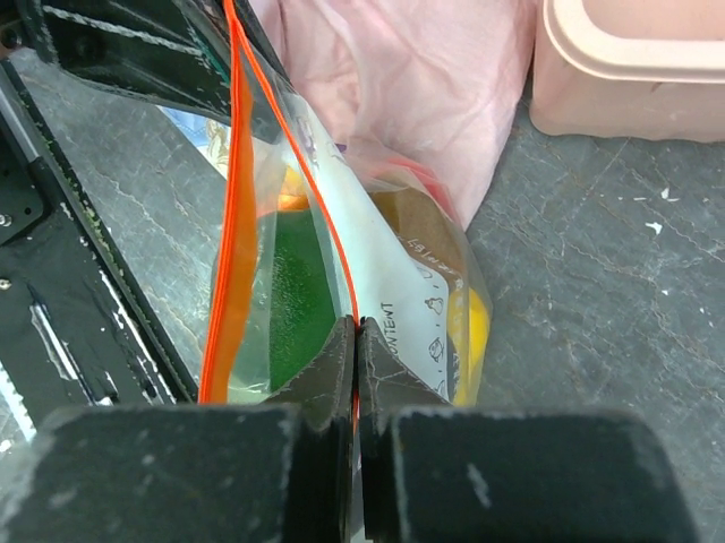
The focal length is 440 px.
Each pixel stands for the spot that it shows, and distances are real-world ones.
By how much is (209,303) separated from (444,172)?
20.5cm

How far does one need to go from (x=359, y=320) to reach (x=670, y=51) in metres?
0.167

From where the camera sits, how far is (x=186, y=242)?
354 mm

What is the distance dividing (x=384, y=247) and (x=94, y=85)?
0.119 m

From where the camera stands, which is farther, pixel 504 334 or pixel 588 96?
pixel 504 334

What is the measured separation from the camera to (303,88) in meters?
0.333

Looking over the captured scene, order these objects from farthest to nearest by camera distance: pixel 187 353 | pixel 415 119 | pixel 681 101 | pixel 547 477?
1. pixel 187 353
2. pixel 415 119
3. pixel 681 101
4. pixel 547 477

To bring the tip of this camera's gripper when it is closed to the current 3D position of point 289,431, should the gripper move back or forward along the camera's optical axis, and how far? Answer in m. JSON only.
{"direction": "back", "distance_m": 0.115}

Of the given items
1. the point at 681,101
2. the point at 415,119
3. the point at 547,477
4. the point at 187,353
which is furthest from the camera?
the point at 187,353

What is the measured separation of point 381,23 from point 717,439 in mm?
360

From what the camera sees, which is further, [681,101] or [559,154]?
[559,154]

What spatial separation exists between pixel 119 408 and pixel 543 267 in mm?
320

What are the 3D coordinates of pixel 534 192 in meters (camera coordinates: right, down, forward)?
(0.125, -0.058, 0.321)

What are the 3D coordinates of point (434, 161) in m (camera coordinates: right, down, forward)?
(0.051, -0.079, 0.313)

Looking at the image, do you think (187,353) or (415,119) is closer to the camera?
(415,119)

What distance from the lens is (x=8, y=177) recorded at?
0.366m

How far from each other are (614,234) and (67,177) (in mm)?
437

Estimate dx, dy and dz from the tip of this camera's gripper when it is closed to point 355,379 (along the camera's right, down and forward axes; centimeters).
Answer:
(0.0, 0.7, -5.0)

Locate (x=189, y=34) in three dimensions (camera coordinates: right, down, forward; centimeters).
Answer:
(-5.4, -7.5, 13.7)

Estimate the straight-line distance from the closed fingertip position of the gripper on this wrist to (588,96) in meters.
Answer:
0.178

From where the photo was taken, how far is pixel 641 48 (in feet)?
0.585

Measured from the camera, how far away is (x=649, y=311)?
307 mm

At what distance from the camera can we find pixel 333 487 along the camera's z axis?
0.055m

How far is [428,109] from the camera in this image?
0.307 m

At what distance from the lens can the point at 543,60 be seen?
25.7 centimetres

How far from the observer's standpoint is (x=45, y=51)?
0.146 m

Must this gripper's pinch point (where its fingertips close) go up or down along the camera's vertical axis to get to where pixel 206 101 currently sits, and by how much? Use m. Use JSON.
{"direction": "up", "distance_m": 0.077}
